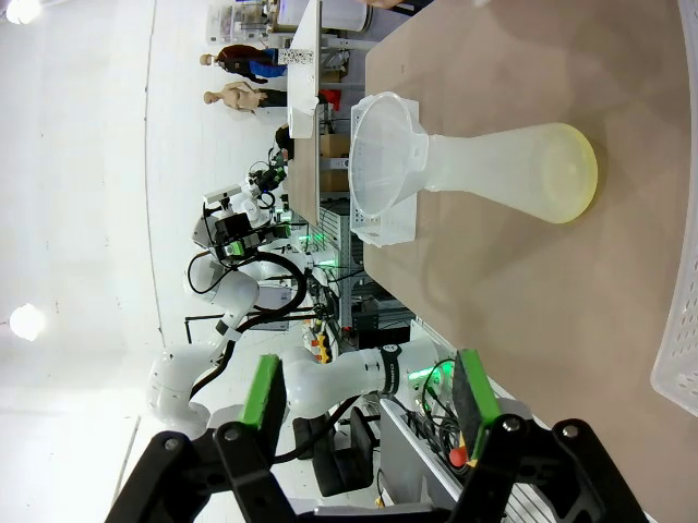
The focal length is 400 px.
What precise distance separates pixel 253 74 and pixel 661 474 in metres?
4.337

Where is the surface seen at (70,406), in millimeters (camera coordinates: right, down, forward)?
(-3162, 1580, 3457)

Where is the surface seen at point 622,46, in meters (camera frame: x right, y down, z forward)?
(0.252, -0.206, 0.266)

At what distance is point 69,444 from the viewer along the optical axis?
289.1 cm

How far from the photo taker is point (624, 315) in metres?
0.308

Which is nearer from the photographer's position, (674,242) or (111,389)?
(674,242)

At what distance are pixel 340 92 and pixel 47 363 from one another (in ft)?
17.081

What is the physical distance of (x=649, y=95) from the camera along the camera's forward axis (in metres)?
0.252

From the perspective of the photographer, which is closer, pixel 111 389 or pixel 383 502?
pixel 383 502

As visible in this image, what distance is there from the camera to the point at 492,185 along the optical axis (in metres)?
0.316

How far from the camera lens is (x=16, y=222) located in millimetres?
3906

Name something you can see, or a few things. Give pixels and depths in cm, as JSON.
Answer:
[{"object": "flask", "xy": [504, 168], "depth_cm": 30.7}]

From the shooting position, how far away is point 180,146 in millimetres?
4495

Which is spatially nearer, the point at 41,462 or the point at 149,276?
the point at 41,462

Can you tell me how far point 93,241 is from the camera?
435.3 centimetres

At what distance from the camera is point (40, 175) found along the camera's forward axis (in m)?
3.920

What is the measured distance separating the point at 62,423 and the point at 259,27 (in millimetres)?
4849

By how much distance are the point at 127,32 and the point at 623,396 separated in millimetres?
5696
